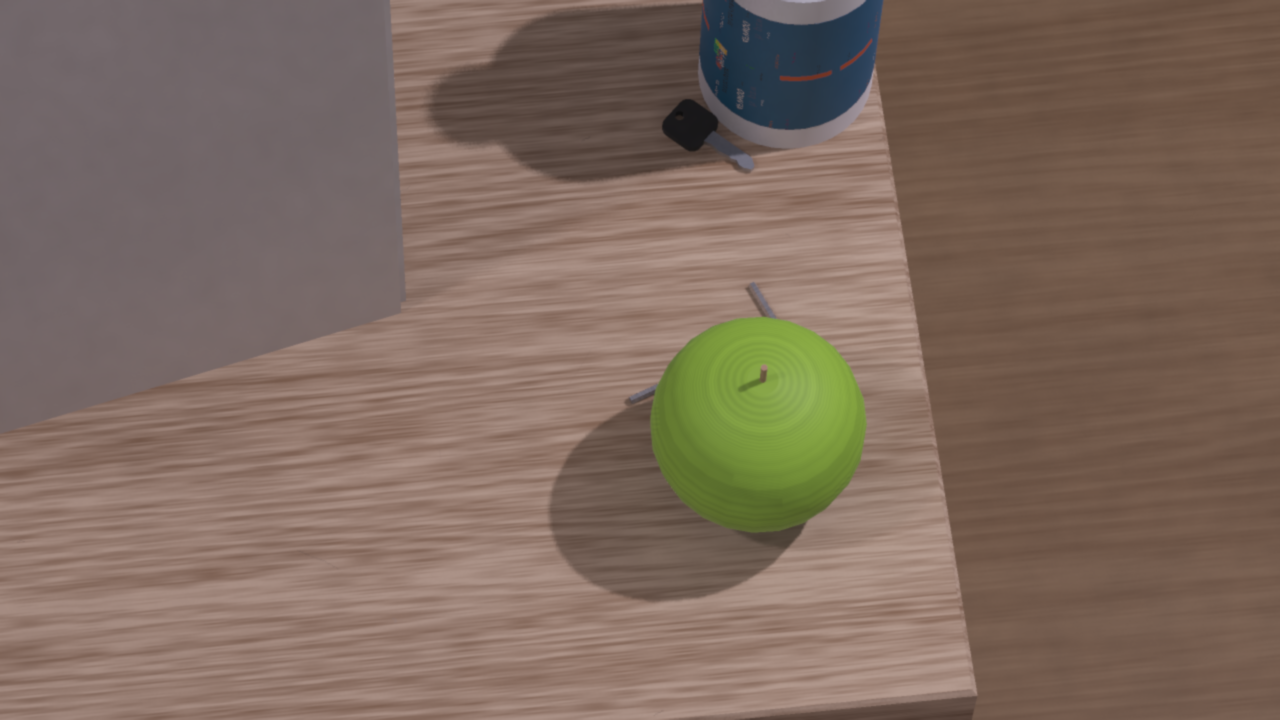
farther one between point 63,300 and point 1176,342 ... Point 1176,342.
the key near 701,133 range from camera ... 1.7 m.
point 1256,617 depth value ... 2.5 m.
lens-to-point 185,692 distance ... 1.6 m.
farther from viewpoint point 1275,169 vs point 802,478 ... Point 1275,169.
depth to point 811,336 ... 1.6 m.
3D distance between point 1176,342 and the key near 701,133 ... 0.9 m.
